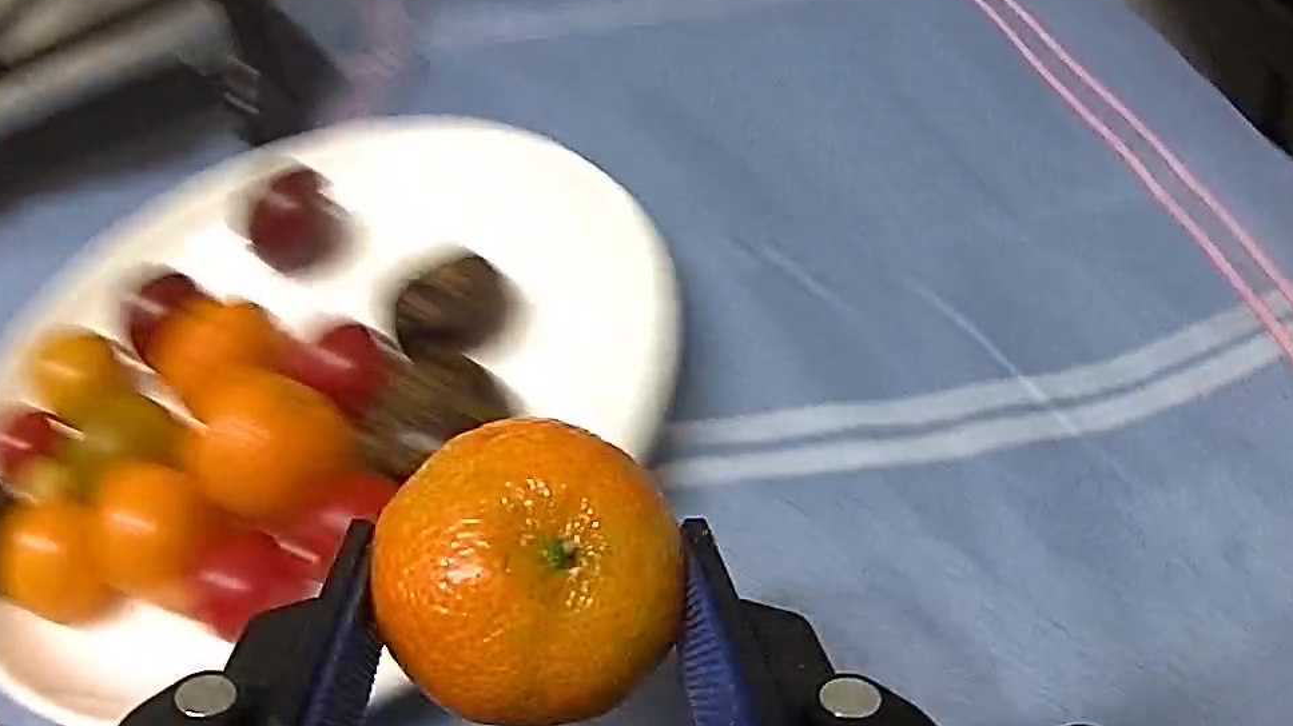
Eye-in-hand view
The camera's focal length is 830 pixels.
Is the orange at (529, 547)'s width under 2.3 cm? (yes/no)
no
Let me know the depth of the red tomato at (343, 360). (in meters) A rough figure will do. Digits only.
0.24
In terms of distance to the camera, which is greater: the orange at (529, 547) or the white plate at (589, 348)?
white plate
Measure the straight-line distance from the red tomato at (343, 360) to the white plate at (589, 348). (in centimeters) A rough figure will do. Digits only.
7
